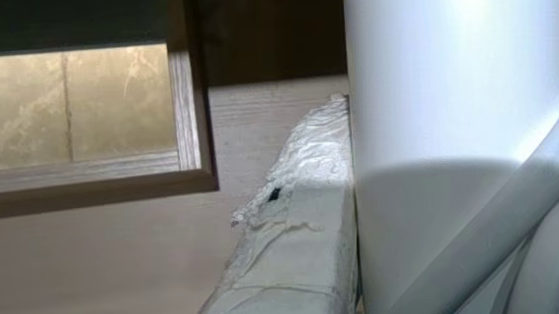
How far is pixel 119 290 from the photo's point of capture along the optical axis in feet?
2.246

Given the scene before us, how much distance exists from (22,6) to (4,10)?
0.058ft

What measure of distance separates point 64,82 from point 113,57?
5.7 centimetres

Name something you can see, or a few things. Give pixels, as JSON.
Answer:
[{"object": "white hair dryer handle", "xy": [458, 95]}]

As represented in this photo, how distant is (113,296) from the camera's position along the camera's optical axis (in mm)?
684

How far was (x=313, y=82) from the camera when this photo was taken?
0.722 m

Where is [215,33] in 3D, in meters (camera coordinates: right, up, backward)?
(-0.065, 0.135, -0.725)

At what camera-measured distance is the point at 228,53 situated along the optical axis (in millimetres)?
723

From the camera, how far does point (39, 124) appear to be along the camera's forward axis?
29.06 inches

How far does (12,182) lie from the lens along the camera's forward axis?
577 millimetres

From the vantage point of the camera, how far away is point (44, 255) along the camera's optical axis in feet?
2.258

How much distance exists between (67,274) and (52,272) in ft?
0.045

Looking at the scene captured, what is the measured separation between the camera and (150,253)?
0.690 metres

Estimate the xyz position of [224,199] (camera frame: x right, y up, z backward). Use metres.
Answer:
(-0.053, -0.045, -0.699)
